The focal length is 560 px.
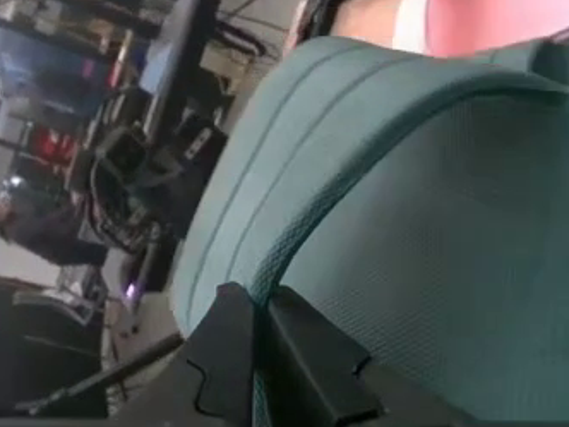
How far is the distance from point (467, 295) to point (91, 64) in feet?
3.48

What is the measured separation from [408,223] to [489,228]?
0.02 metres

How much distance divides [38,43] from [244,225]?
1066 millimetres

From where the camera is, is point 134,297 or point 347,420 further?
point 134,297

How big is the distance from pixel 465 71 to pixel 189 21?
1194mm

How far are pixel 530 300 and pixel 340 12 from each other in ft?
2.45

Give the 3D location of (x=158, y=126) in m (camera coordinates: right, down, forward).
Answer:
(-0.272, -0.187, 1.167)

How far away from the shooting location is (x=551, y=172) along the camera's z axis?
0.15 metres

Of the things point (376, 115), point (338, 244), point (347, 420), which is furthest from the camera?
point (338, 244)

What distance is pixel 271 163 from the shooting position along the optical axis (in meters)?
0.13

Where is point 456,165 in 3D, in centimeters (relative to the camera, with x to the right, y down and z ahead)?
(4.3, -1.2, 14.8)

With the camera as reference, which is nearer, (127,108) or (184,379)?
(184,379)

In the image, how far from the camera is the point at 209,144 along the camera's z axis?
0.66 meters

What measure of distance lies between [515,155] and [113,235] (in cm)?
51.6

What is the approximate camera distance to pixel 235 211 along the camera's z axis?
13.0cm

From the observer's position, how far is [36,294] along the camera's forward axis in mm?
4721

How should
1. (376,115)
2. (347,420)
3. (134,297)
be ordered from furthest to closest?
(134,297) → (376,115) → (347,420)

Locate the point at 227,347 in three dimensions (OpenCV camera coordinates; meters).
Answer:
(-0.008, 0.018, 0.077)

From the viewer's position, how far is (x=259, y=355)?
92 mm

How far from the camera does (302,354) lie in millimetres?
77

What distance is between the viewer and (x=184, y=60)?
3.920 feet

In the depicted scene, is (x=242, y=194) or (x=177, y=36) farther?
(x=177, y=36)

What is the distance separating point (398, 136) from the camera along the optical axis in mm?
110
